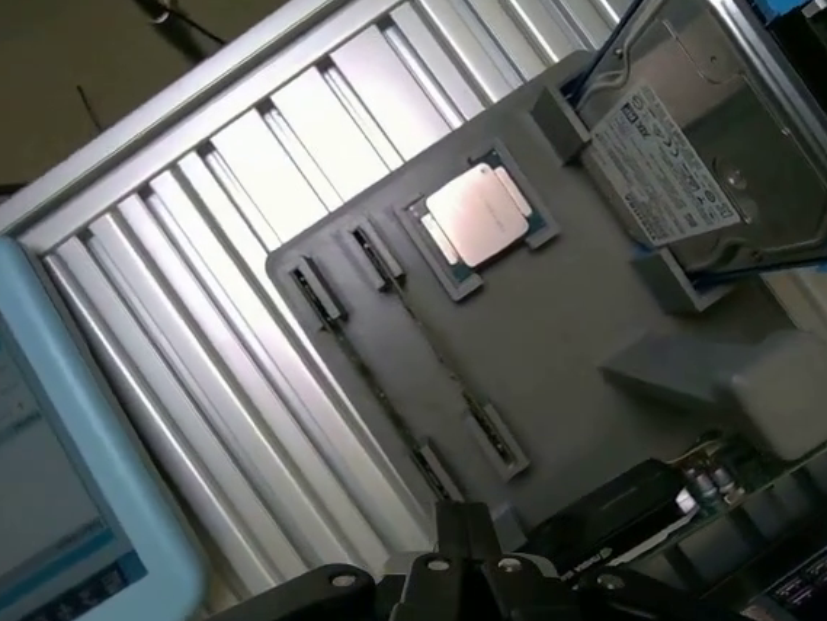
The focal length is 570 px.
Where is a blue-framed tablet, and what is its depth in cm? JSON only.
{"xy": [73, 550], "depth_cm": 26.9}
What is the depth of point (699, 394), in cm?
18.8
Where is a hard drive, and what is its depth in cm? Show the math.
Pixel: (715, 154)
Endpoints: (627, 17), (788, 265)
Span in the image = √((788 − 627)² + (265 − 17)²) = 296 px
Actual span ≈ 10.2 cm
Depth = focal length × actual span / span in the image = 570 × 10.2 / 296 = 19.6 cm
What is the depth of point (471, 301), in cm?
29.7
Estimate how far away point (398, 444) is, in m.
0.294
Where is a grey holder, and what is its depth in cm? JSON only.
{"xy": [784, 390], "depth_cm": 15.7}
